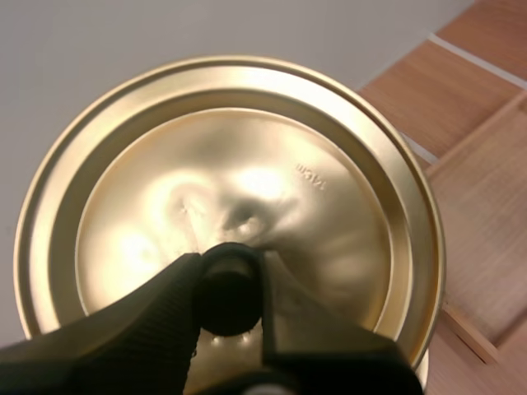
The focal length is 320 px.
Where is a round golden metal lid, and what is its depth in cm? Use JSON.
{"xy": [209, 151], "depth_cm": 14.3}
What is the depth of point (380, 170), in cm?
13.7
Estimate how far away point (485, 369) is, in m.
0.286
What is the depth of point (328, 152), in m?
0.143
